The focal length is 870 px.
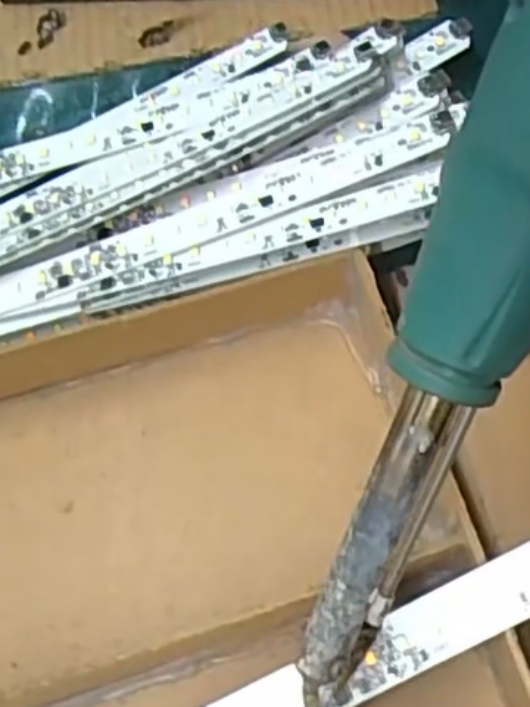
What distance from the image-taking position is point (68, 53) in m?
0.392

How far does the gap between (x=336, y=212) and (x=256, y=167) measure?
0.046 m

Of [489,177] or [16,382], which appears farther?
[16,382]

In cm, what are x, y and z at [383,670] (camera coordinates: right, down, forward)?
(3.3, 8.9, 24.6)

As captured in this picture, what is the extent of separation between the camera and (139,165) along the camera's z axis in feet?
1.102

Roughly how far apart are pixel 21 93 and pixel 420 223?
198 millimetres

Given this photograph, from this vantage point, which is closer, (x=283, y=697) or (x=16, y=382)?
(x=283, y=697)

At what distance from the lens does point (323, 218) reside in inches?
11.61

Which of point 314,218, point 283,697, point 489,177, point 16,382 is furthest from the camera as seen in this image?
point 16,382

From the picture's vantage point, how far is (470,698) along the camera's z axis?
265mm

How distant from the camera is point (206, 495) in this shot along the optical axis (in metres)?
0.303

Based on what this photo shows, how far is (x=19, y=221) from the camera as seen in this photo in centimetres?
33.7

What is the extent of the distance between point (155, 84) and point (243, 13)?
5.3 centimetres

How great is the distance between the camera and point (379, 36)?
34.2cm

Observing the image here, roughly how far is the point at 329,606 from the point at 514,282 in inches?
3.73

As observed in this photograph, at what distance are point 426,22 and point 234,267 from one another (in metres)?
0.156

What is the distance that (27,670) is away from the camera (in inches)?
11.21

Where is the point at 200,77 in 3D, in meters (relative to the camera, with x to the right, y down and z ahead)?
(-0.027, -0.116, 0.364)

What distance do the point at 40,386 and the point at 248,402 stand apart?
75mm

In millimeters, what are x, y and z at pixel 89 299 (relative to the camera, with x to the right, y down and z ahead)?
(-61, -19, 309)

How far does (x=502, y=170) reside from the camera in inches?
6.73

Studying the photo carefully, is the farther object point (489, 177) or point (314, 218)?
point (314, 218)

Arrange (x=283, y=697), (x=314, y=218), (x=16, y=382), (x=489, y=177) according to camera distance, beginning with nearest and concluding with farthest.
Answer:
(x=489, y=177)
(x=283, y=697)
(x=314, y=218)
(x=16, y=382)
